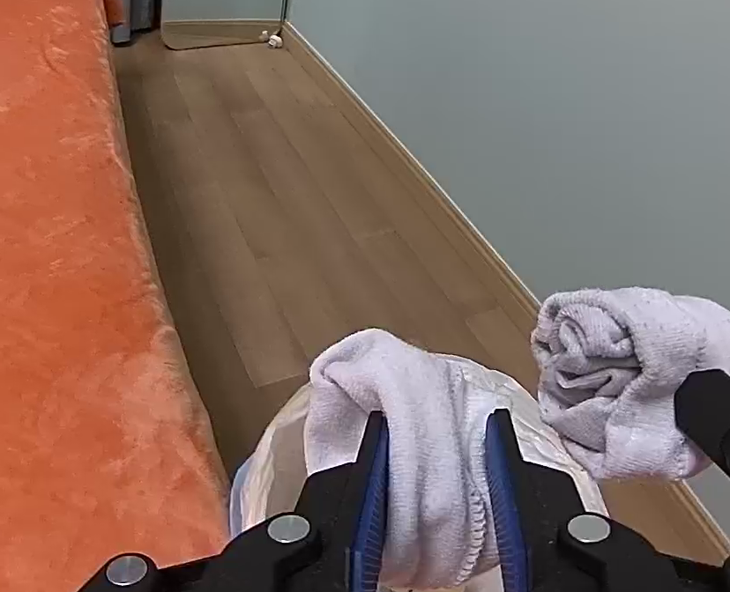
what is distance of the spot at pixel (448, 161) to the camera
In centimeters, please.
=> 130.9
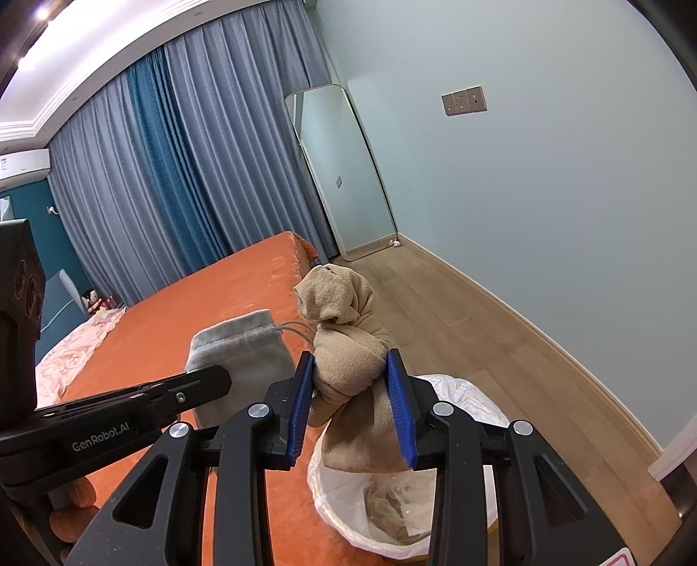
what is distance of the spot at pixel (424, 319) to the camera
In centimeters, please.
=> 128.7
